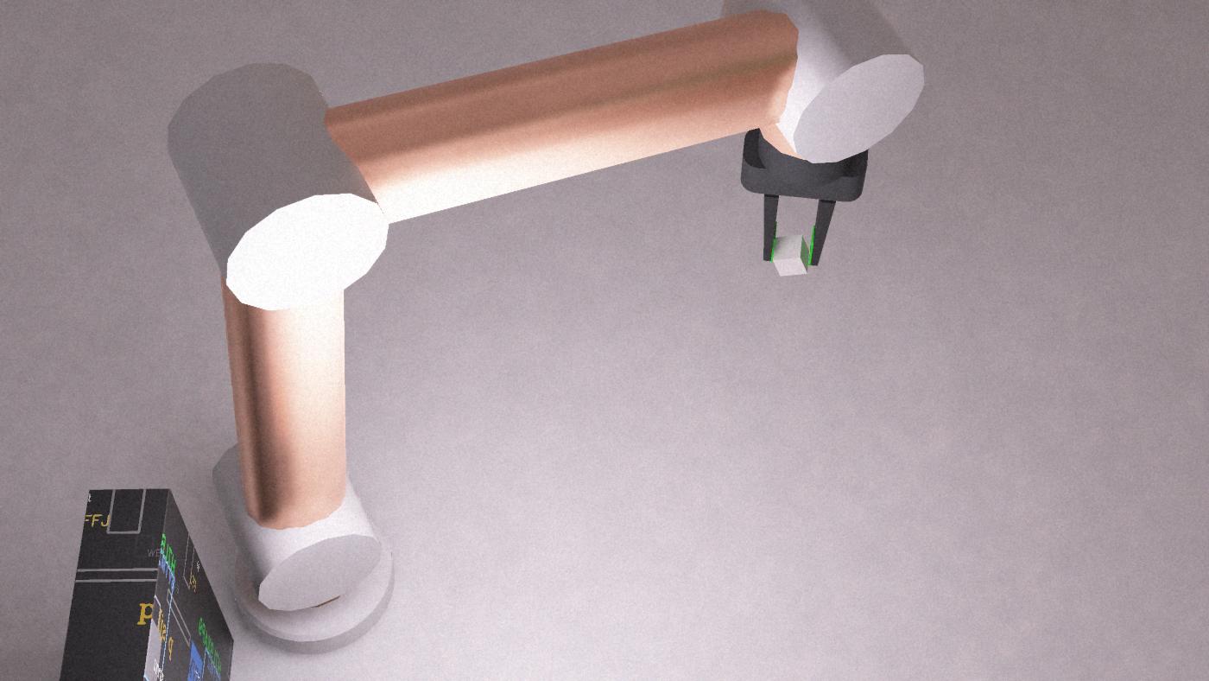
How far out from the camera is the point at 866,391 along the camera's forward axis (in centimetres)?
166.4

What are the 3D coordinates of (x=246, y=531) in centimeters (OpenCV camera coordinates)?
(-28.4, 15.1, 140.6)

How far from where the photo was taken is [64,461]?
1618 mm

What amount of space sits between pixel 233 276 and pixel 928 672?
2.431 ft

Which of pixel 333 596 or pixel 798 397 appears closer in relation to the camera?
pixel 333 596

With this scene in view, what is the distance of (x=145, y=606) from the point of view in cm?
123.9

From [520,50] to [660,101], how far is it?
29.32 inches

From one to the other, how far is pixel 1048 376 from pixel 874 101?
1.748 ft

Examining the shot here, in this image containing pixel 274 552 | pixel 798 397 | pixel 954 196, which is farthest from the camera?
pixel 954 196

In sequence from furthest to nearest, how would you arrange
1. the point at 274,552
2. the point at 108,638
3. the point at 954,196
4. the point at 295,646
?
the point at 954,196
the point at 295,646
the point at 274,552
the point at 108,638

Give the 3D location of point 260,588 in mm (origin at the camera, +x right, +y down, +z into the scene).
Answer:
(-271, 196, 1395)

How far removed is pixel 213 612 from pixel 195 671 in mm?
79

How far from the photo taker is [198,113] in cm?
109.2

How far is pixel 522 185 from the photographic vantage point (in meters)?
1.16

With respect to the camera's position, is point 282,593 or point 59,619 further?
point 59,619

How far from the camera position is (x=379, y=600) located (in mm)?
1511

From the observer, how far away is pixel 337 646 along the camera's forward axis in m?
1.51

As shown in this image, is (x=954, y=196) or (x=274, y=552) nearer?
(x=274, y=552)

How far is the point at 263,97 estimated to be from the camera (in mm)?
1087

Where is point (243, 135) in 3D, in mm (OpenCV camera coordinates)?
(-219, -124, 1071)

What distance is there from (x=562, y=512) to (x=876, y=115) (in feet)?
1.69

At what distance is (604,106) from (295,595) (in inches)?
20.29

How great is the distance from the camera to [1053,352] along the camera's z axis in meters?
1.69
